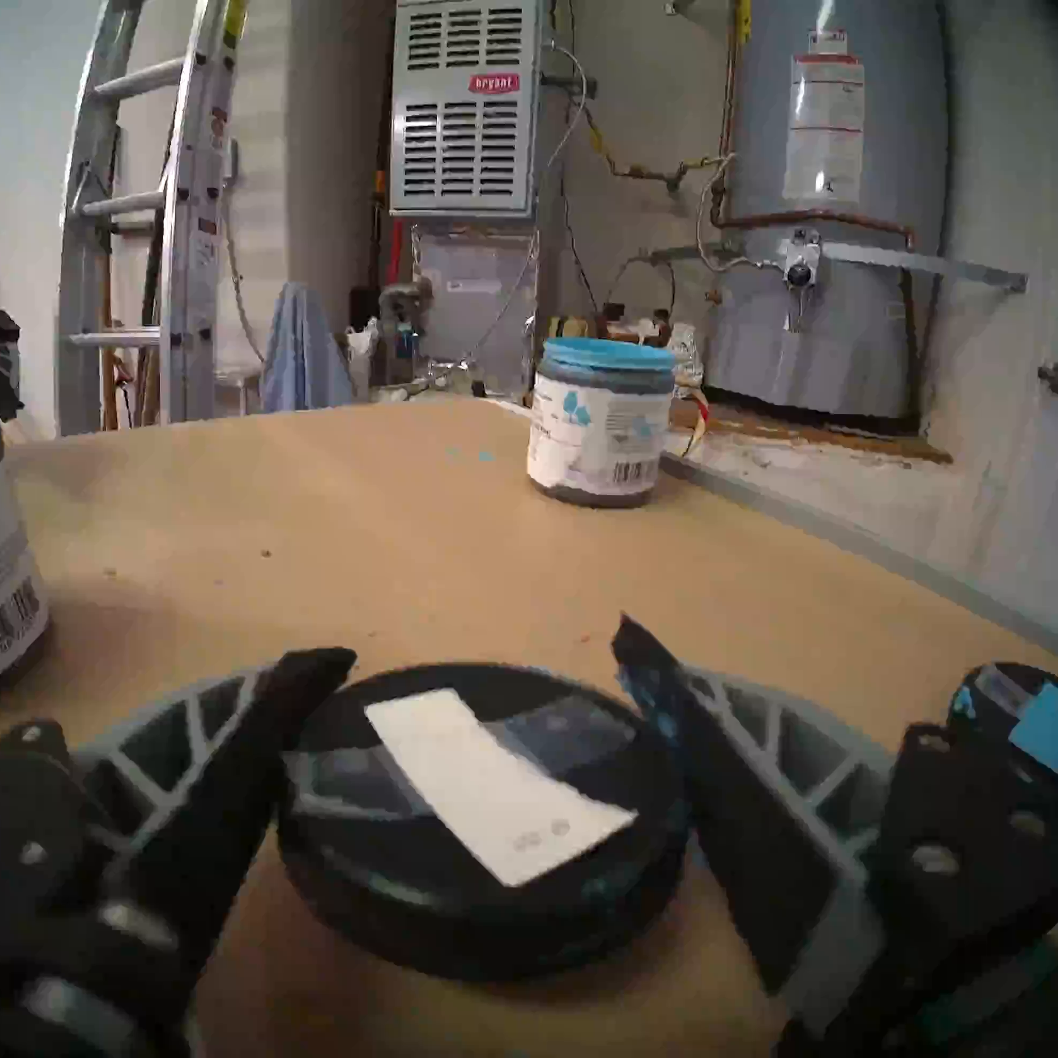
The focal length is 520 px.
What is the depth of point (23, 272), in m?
1.520
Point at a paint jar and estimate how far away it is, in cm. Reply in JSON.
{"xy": [603, 394], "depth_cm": 24.4}
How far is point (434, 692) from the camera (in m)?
0.106
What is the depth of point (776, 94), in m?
1.109
